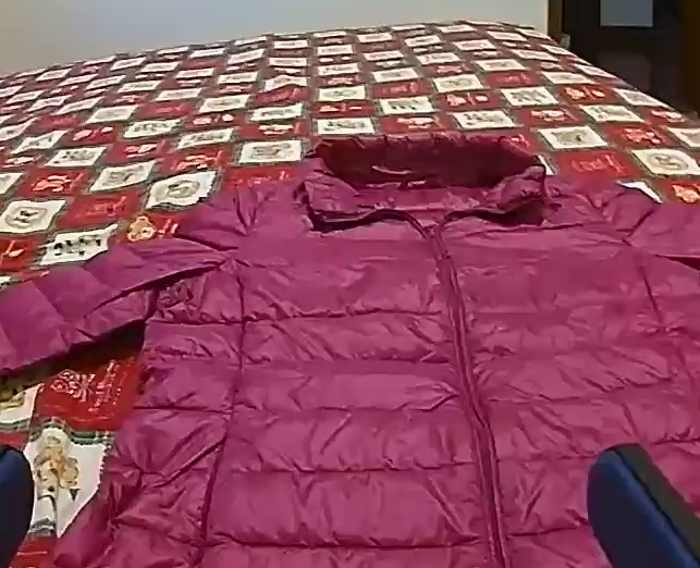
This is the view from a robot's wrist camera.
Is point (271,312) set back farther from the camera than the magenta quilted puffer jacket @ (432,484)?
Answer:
Yes.
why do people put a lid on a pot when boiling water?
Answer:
It keeps the heat in so the water boils faster.
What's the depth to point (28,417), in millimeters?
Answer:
Around 413 millimetres.
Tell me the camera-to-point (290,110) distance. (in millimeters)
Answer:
Around 970 millimetres.
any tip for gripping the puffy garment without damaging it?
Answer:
pinch gently, don't snag the thin shell
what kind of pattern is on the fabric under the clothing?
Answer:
checkered patchwork with small pictures
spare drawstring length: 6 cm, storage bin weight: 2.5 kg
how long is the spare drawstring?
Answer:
6 cm
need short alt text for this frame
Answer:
Magenta puffer jacket spread on a patchwork cover
